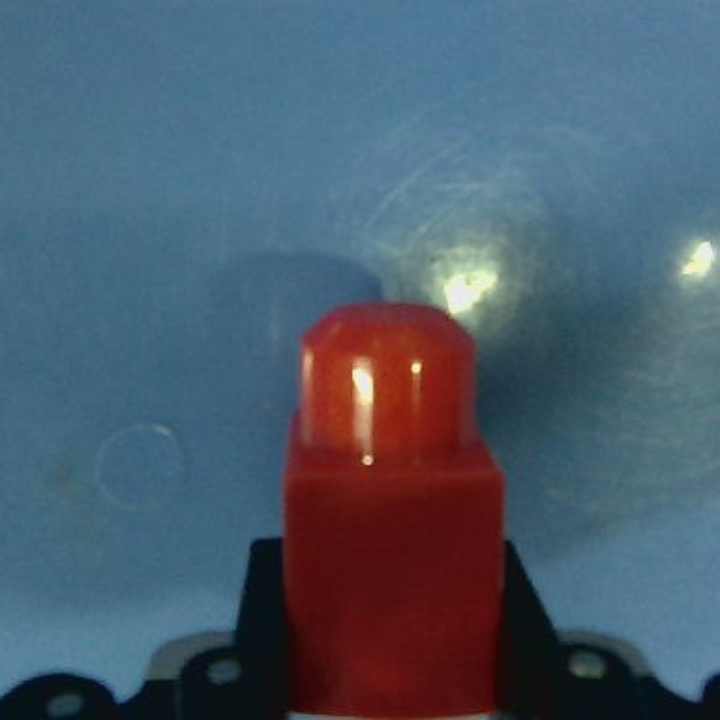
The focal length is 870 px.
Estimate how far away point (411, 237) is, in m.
0.166
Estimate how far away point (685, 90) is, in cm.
16.9
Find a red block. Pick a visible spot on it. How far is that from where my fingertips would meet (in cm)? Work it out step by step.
Where the fingertips would meet: at (390, 585), depth ≈ 16.0 cm
Red block: at (390, 471), depth ≈ 13.0 cm
Ahead = object depth - fingertip depth = 13.0 - 16.0 = -3.0 cm
Right of the fingertips ≈ -0.2 cm
Down from the fingertips ≈ -2.8 cm
Total distance = sqrt(ahead^2 + right^2 + down^2) = sqrt((-3.0)^2 + (-0.2)^2 + (-2.8)^2) = 4.1 cm
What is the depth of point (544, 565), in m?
0.180
